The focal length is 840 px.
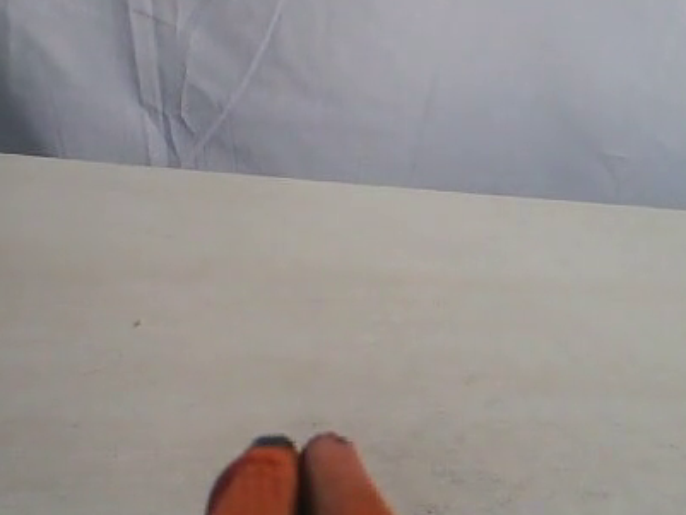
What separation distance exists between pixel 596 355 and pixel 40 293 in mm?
350

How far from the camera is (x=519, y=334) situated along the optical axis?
0.558 m

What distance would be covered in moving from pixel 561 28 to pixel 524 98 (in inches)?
2.94

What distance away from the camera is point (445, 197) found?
75.2 centimetres

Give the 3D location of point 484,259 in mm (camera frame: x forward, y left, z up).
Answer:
(652, -108, -1)

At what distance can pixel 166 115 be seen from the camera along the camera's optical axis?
31.85 inches

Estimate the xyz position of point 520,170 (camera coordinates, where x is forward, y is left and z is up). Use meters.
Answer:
(0.917, -0.190, 0.093)

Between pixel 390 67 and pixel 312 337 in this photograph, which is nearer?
pixel 312 337

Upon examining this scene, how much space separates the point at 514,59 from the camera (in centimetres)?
85.2

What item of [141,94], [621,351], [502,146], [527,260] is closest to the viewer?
[621,351]

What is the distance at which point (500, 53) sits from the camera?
0.846 m

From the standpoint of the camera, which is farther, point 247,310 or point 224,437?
point 247,310

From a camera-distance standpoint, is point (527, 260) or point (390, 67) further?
point (390, 67)

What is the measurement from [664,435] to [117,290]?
0.330 m

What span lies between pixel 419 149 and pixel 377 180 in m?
0.054

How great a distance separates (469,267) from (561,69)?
0.331 meters

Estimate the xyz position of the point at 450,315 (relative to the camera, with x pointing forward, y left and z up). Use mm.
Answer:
(563, -71, -39)

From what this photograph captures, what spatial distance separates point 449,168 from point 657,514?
20.63 inches

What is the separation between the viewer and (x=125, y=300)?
1.642 feet

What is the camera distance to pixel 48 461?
370 millimetres

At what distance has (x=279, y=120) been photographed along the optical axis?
0.838 meters

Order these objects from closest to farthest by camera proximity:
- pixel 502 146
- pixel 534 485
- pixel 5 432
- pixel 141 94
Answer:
pixel 5 432
pixel 534 485
pixel 141 94
pixel 502 146

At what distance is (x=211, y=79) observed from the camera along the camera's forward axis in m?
0.801
